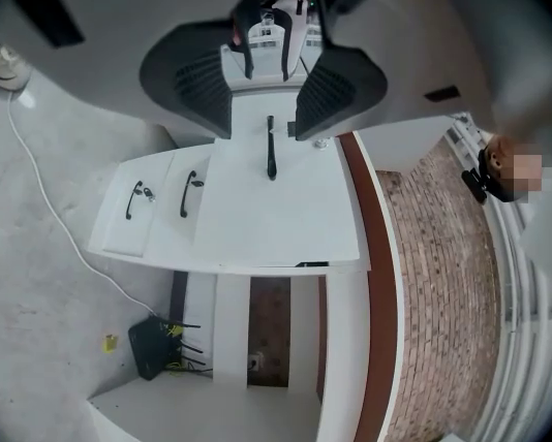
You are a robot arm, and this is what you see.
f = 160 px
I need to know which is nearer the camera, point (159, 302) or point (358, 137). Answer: point (358, 137)
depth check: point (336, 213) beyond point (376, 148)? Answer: no
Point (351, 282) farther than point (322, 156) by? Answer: 6.5 centimeters
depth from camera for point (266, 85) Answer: 44.8 centimeters
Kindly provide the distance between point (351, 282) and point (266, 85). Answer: 64.8 centimeters
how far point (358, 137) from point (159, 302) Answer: 99.8 centimeters
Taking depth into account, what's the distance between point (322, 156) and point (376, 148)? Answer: 80.2 centimeters
